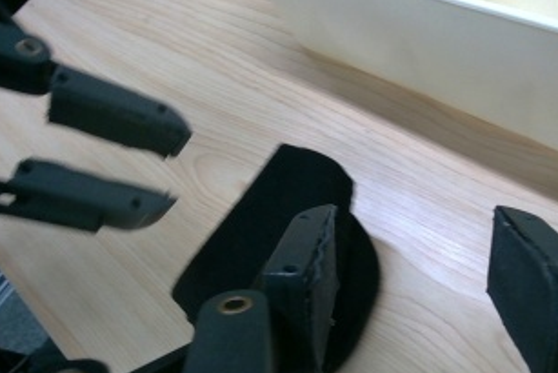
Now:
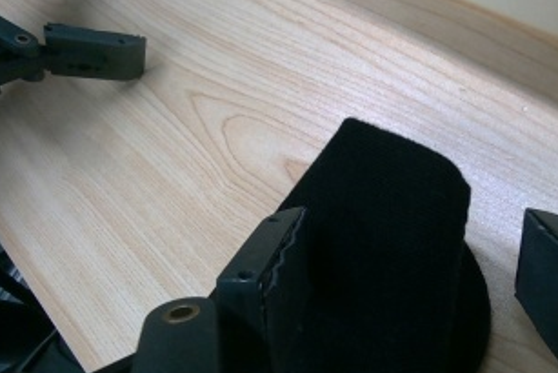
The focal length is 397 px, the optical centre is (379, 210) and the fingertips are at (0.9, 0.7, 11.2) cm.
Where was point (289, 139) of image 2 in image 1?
[245, 169]
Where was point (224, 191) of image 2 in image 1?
[194, 209]
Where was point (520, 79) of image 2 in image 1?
[404, 122]
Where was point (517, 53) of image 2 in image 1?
[401, 106]
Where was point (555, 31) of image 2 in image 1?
[423, 92]
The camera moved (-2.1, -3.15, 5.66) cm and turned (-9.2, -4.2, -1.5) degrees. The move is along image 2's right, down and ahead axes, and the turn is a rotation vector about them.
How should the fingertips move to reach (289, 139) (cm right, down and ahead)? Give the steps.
In image 1: (245, 169)
Lens distortion: small
Corrected for the turn = (245, 169) rotated by (9.2, 4.2, 1.5) degrees = (275, 101)
Parallax in y = 101 - 139 = -38 px
Pixels from centre = 101 - 210 = -109 px
Depth = (focal length * move down - pixels from centre * move ahead) / parallax = (397 * (-3.15) - (-109) * 5.66) / (-38) = (-1250.55 - (-616.94)) / (-38) = -633.61 / (-38) = 16.7 cm
Right of the camera = (x - centre x) * depth / focal length = (289 - 379) * 16.7 / 397 = -3.8 cm
Down from the camera = (y - centre y) * depth / focal length = (139 - 210) * 16.7 / 397 = -3.0 cm
From the fingertips = (right, down, depth) - fingertips = (-3.8, -3.0, 16.7) - (0.9, 0.7, 11.2) = (-4.7, -3.7, 5.5) cm
Between the fingers? no
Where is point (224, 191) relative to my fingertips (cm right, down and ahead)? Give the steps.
In image 1: (194, 209)
Lens distortion: small
Corrected for the turn = (194, 209) rotated by (9.2, 4.2, 1.5) degrees = (227, 141)
Parallax in y = 141 - 191 = -50 px
Pixels from centre = 141 - 210 = -69 px
Depth = (focal length * move down - pixels from centre * move ahead) / parallax = (397 * (-3.15) - (-69) * 5.66) / (-50) = (-1250.55 - (-390.54)) / (-50) = -860.01 / (-50) = 17.2 cm
Right of the camera = (x - centre x) * depth / focal length = (224 - 379) * 17.2 / 397 = -6.7 cm
Down from the camera = (y - centre y) * depth / focal length = (191 - 210) * 17.2 / 397 = -0.8 cm
From the fingertips = (right, down, depth) - fingertips = (-6.7, -0.8, 17.2) - (0.9, 0.7, 11.2) = (-7.6, -1.5, 6.0) cm
Between the fingers? no
